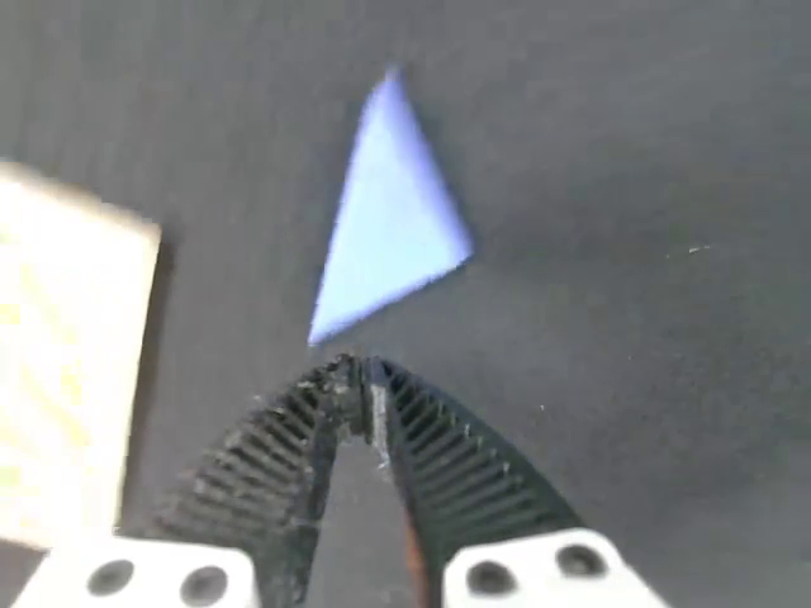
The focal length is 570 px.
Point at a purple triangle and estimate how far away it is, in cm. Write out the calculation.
Pixel: (392, 214)
Endpoints: (339, 204), (470, 235)
Size in the image = √((470 − 339)² + (235 − 204)²) = 135 px
True size ≈ 3.5 cm
Depth = focal length × true size / size in the image = 570 × 3.5 / 135 = 14.8 cm
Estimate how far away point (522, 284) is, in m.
0.157
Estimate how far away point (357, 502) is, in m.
0.198
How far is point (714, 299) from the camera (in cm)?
15.8
